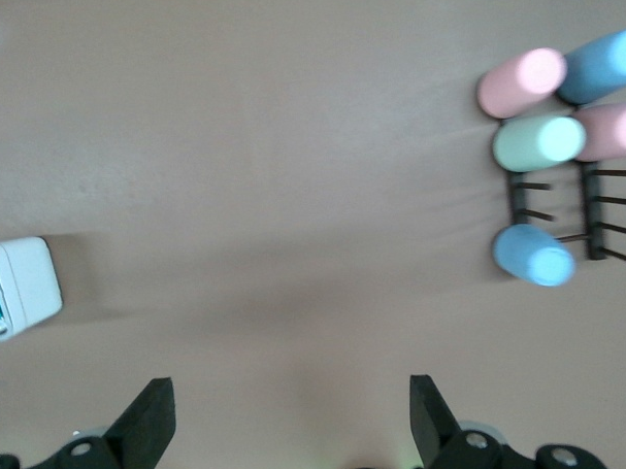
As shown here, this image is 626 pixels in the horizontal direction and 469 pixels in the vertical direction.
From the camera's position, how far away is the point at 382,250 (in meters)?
0.646

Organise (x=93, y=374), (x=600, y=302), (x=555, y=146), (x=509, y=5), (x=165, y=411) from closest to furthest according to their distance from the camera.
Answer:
(x=165, y=411) → (x=555, y=146) → (x=509, y=5) → (x=600, y=302) → (x=93, y=374)

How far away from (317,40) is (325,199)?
0.789 feet

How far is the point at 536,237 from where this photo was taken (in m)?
0.544

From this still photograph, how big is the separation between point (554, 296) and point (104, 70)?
2.652ft

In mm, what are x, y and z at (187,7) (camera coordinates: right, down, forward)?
(-193, -349, 614)

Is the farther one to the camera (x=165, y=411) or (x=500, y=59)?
(x=500, y=59)

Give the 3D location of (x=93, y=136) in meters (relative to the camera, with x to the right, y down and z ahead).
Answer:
(-0.364, -0.162, 0.663)

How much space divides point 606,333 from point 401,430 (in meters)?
0.374

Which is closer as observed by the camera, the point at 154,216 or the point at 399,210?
the point at 399,210

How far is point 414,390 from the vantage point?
5.53 inches

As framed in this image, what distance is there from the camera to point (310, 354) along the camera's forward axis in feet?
2.258

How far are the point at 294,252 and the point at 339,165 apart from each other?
0.159m

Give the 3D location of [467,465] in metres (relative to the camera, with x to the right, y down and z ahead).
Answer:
(0.037, 0.055, 0.093)

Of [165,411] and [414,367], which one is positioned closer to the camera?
[165,411]

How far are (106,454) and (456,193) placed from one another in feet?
1.963

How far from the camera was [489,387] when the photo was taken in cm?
66.5

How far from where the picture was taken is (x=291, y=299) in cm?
67.6

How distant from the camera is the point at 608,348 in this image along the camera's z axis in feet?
2.078

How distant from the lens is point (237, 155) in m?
0.644

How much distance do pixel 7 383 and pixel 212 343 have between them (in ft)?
1.383

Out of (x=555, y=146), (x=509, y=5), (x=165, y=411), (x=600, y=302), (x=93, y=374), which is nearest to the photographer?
(x=165, y=411)

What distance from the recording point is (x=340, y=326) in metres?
0.674
